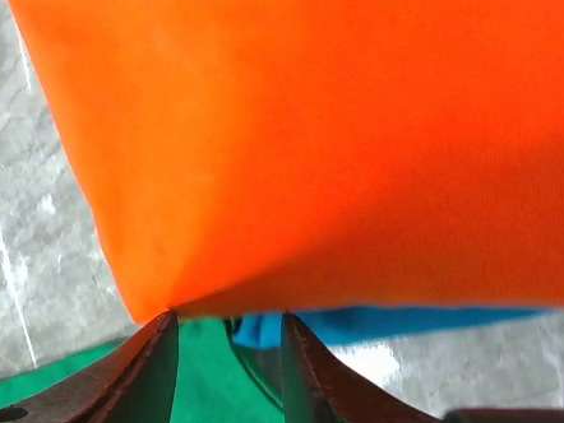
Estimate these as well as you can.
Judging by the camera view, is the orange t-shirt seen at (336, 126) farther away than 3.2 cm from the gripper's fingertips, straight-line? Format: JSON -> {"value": true}
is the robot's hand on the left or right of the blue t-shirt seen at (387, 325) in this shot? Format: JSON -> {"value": "left"}
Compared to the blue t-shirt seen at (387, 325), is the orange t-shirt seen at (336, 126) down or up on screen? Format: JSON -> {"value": "up"}
